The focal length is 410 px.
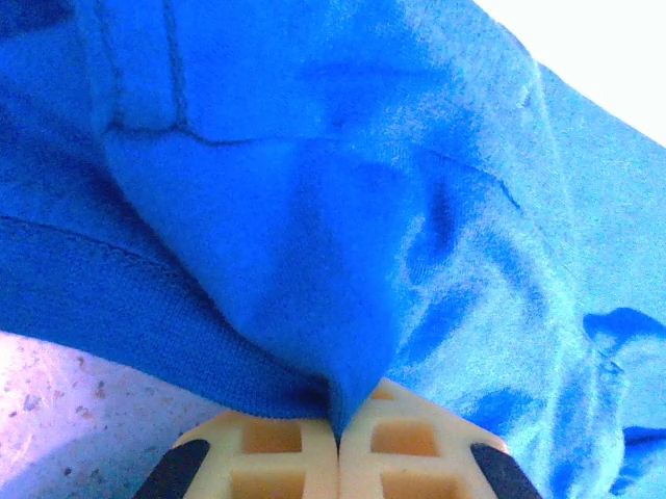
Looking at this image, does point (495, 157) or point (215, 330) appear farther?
point (495, 157)

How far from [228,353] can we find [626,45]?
0.194 meters

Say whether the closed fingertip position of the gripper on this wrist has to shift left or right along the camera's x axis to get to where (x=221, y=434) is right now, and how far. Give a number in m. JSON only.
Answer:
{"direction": "left", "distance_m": 0.019}

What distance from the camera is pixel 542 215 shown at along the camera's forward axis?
0.426ft

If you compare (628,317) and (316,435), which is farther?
(628,317)

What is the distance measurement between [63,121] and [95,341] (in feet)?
0.141

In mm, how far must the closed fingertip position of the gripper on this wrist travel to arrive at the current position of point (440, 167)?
65

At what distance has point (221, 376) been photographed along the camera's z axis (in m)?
0.078

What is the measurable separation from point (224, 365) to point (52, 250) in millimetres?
38

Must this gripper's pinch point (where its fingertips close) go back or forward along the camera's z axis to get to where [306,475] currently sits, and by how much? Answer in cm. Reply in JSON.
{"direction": "back", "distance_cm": 3.7}

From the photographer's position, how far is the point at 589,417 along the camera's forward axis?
0.146m

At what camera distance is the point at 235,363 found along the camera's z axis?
3.10 inches

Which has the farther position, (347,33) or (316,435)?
(347,33)

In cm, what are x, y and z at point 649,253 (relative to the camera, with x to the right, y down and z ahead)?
(12.4, 0.2, 15.7)

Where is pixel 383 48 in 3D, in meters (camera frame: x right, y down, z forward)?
(0.012, -0.050, 0.099)

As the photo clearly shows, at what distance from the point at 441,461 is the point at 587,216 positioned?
122 millimetres

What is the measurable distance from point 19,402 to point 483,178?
126 mm

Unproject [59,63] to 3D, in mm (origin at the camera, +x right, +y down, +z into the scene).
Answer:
(-52, -35, 77)

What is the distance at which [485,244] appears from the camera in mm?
114

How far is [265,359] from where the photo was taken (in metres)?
0.080

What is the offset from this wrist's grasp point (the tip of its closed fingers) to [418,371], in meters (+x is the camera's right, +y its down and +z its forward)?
(0.022, -0.001, 0.015)

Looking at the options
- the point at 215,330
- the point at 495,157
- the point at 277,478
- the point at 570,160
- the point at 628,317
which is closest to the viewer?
the point at 277,478

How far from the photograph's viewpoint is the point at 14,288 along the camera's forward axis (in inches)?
2.87

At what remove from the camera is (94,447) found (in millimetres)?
94

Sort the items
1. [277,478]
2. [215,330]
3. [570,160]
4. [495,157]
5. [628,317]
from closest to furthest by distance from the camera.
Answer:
[277,478] → [215,330] → [495,157] → [570,160] → [628,317]

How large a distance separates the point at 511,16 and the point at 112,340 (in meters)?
0.151

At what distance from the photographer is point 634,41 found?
166mm
